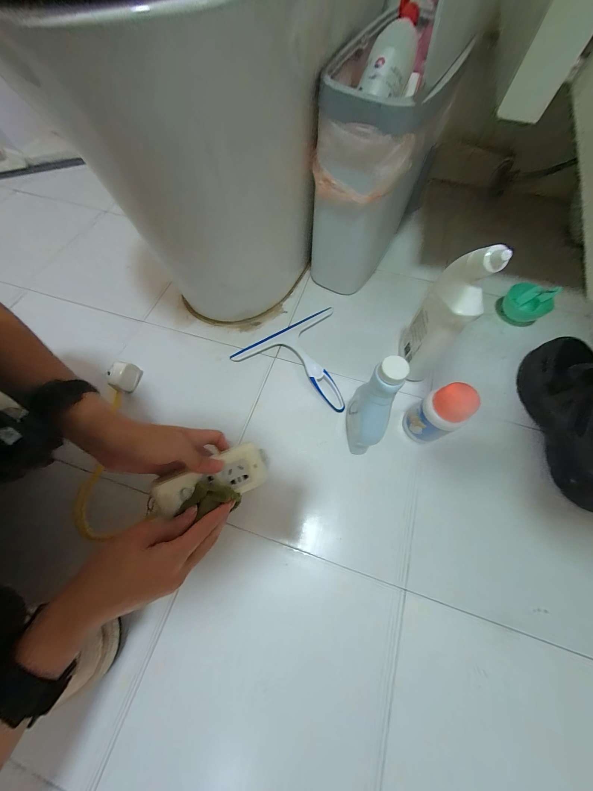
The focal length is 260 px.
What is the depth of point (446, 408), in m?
0.368
